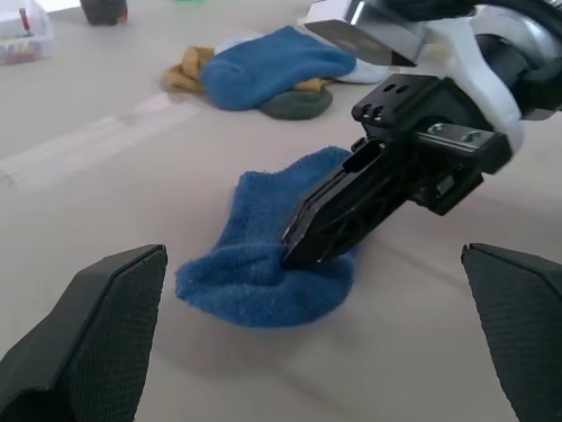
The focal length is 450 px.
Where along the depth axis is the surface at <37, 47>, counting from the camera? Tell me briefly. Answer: Looking through the camera, the surface at <37, 47> is about 51.1 centimeters away.
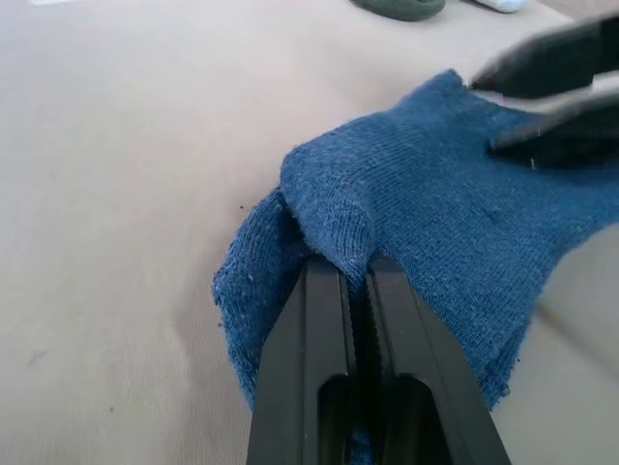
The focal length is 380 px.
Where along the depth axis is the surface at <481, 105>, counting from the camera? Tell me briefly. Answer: Looking through the camera, the surface at <481, 105> is about 17.2 centimeters away.
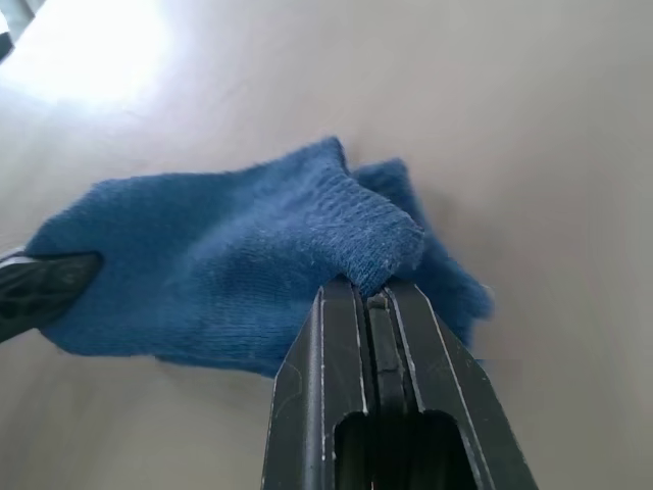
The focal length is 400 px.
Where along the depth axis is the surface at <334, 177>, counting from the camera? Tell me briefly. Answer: Looking through the camera, the surface at <334, 177> is about 11.8 centimeters away.
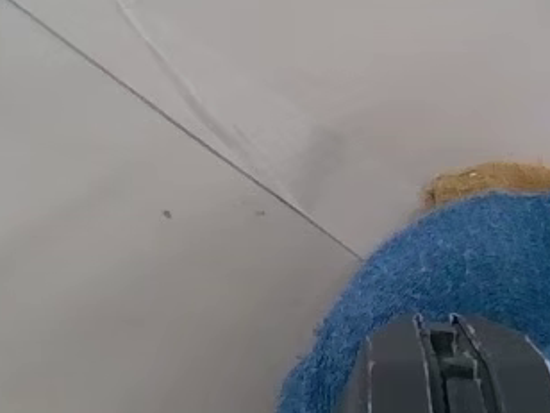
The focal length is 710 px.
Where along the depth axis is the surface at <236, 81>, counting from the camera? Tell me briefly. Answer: Looking through the camera, the surface at <236, 81> is about 21.7 centimeters away.
